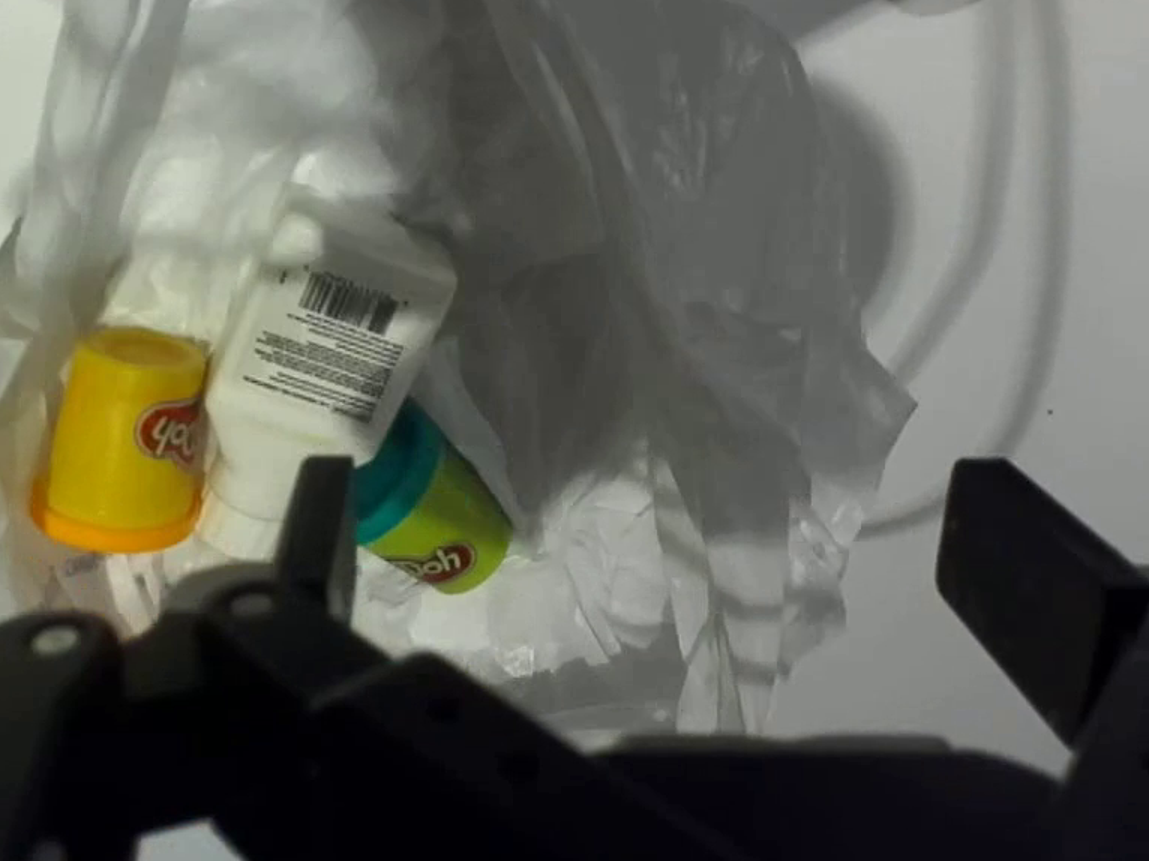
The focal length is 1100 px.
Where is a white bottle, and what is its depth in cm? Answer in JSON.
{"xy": [351, 287], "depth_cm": 31.4}
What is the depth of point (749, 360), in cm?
36.5
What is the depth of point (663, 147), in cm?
34.1
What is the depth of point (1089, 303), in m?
0.406
